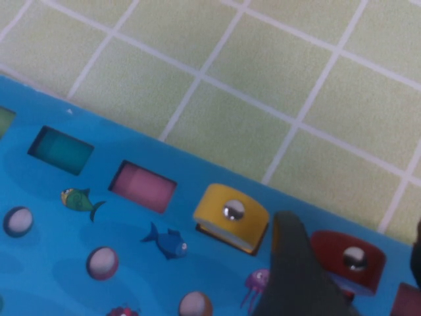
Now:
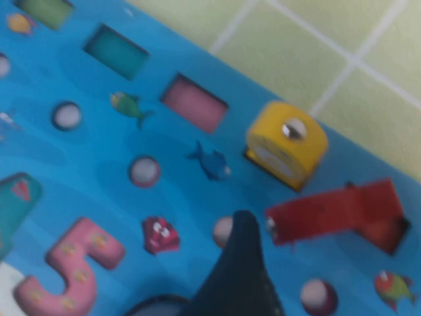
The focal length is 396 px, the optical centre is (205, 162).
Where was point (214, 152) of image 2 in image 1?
[169, 231]
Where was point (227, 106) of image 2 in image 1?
[175, 184]
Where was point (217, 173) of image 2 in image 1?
[174, 251]
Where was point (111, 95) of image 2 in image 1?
[61, 193]
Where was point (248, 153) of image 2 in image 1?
[201, 227]
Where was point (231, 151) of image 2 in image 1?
[185, 227]
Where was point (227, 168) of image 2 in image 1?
[183, 244]
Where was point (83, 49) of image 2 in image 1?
[29, 152]
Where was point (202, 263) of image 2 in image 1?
out of view
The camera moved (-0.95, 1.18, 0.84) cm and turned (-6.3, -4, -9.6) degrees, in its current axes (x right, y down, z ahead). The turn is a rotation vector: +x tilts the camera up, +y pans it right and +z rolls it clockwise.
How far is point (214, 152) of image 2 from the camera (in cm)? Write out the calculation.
In image 1: (169, 231)
Lens distortion: small
Without the rotation = (169, 231) rotated by (6.3, 4, 9.6) degrees = (190, 182)
Disparity in y = 182 − 152 = 30 px
Pixels from centre = 182 − 162 = 20 px
Depth = (focal length × move down − pixels from centre × move ahead) ÷ disparity = (396 × 1.18 − 20 × 0.84) ÷ 30 = (467.28 − 16.8) ÷ 30 = 450.48 ÷ 30 = 15.0 cm
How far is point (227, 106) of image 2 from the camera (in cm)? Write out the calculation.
In image 1: (175, 184)
Lens distortion: small
Without the rotation = (175, 184) rotated by (6.3, 4, 9.6) degrees = (203, 138)
Disparity in y = 138 − 106 = 32 px
Pixels from centre = 138 − 162 = -24 px
Depth = (focal length × move down − pixels from centre × move ahead) ÷ disparity = (396 × 1.18 − (-24) × 0.84) ÷ 32 = (467.28 − (-20.16)) ÷ 32 = 487.44 ÷ 32 = 15.2 cm
